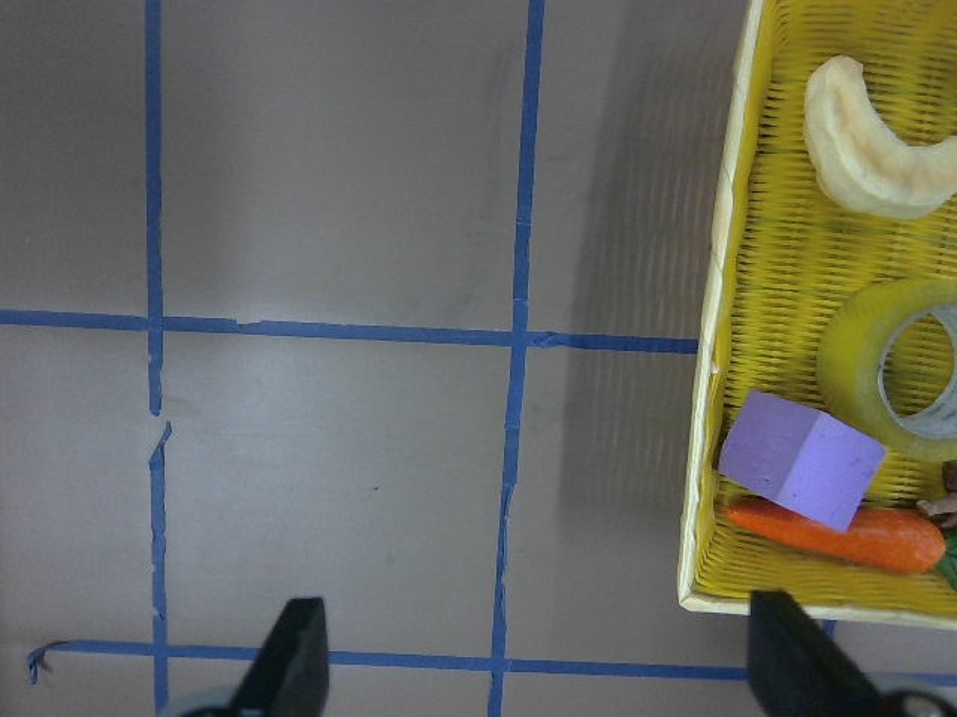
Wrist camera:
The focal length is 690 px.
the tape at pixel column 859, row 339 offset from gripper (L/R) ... Right by 22 cm.
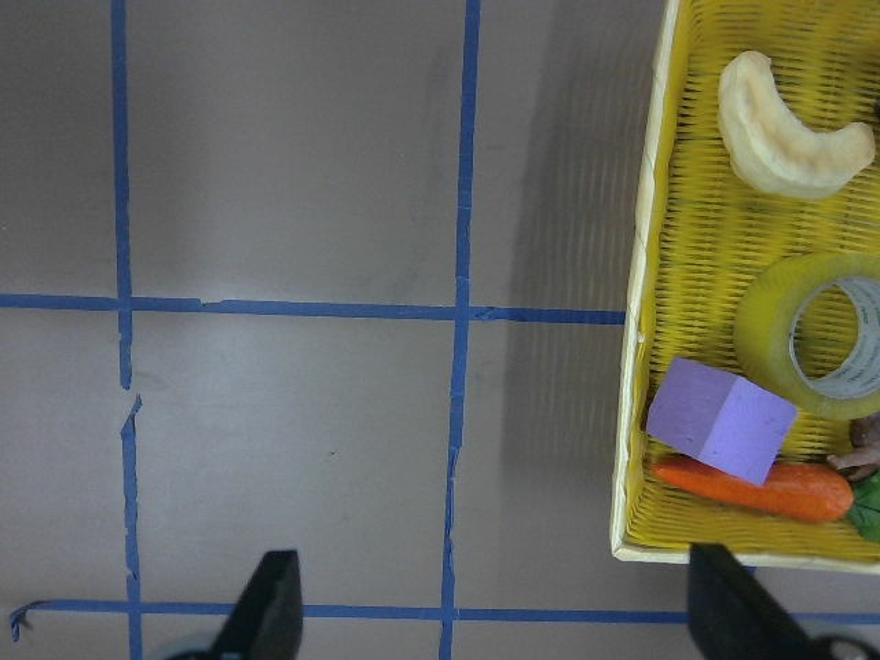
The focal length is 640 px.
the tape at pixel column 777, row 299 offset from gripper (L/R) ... Right by 21 cm.
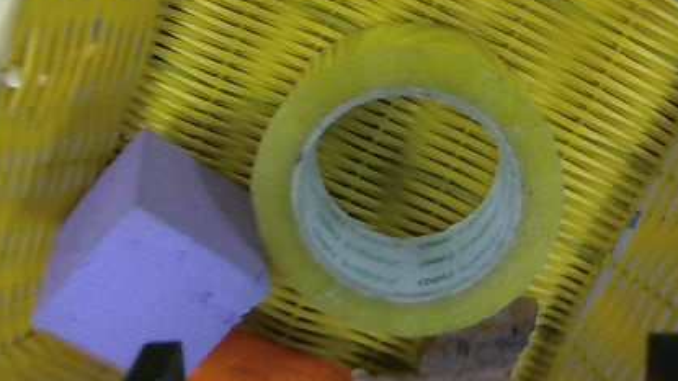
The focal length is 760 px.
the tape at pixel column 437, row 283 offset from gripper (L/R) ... Right by 2 cm.
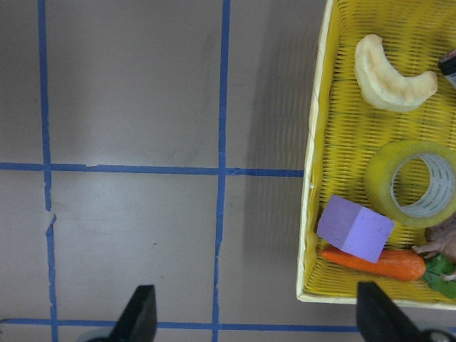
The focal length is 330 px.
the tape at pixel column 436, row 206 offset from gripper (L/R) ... Right by 26 cm.
